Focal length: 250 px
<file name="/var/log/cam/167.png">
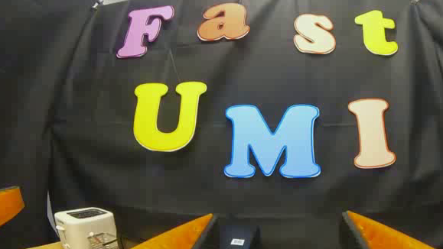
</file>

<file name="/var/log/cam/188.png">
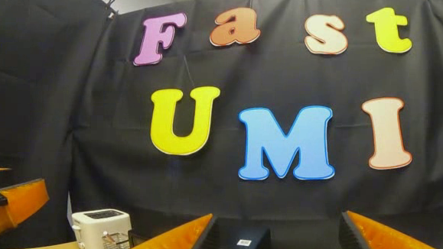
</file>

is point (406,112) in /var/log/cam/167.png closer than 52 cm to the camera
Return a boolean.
False
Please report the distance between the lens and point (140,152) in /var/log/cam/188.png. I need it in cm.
~103.8 cm.
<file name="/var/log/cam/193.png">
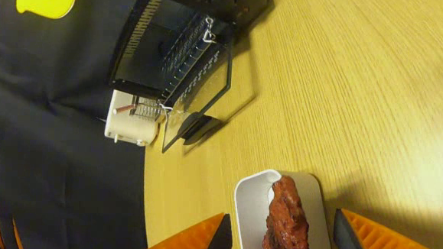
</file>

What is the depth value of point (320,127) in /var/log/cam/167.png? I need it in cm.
~81.5 cm.
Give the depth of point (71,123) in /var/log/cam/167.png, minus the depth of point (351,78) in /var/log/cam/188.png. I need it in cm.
25.2 cm.
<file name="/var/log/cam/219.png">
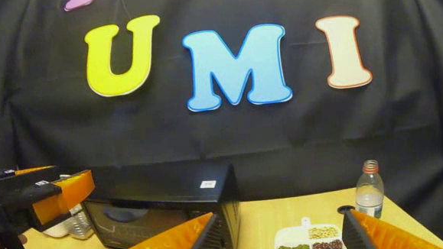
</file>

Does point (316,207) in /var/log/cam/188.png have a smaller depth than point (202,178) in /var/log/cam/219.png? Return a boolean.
False
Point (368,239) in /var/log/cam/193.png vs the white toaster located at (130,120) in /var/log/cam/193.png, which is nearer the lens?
Point (368,239) in /var/log/cam/193.png.
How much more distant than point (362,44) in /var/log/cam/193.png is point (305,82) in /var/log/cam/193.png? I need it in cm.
~6.0 cm.
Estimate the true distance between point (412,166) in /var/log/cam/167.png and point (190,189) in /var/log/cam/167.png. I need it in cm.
~83.4 cm.
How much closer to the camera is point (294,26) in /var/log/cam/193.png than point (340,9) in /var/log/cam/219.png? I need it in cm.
41.5 cm.
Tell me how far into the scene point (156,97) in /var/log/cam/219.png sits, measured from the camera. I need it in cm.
~81.5 cm.
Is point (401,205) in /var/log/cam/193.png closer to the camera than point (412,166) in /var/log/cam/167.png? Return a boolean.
True
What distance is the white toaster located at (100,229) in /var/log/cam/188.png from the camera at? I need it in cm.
~69.8 cm.
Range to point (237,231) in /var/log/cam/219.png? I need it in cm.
~51.6 cm.
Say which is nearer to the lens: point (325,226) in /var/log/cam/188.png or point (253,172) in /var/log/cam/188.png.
Point (325,226) in /var/log/cam/188.png.
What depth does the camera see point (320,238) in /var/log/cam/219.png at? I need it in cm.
~44.8 cm.
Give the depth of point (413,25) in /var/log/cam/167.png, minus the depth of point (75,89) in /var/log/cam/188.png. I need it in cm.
-37.7 cm.
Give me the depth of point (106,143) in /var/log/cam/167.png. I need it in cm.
~100.6 cm.
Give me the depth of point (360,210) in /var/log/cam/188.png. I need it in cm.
~68.1 cm.
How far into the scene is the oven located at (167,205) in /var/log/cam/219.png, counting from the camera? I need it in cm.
~42.4 cm.
